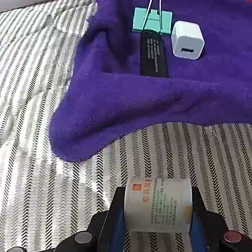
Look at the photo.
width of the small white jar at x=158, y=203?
The small white jar at x=158, y=203: about 3.1 cm.
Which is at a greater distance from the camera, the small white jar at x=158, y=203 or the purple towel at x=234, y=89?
It would be the purple towel.
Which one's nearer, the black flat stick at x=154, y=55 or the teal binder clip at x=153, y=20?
The black flat stick is the nearer one.
